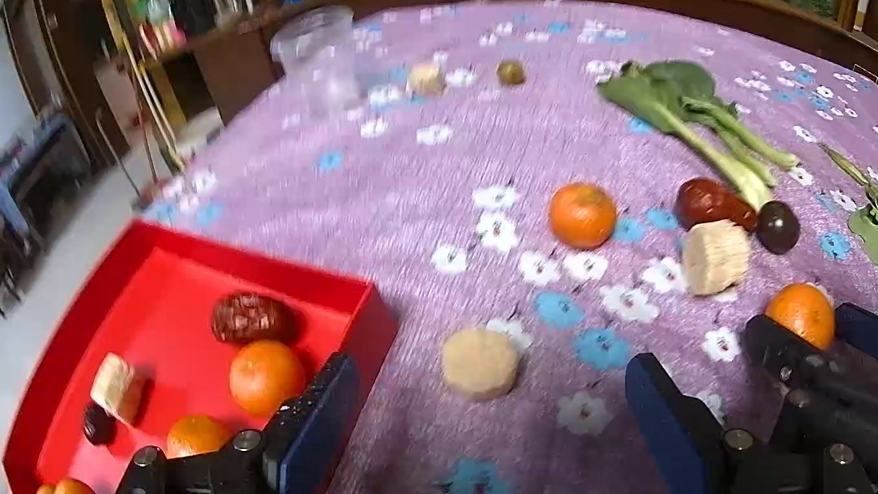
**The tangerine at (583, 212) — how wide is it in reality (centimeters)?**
3.3 cm.

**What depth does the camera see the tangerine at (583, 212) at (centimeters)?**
18.1 cm.

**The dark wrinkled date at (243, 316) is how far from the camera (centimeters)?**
15.2 cm.

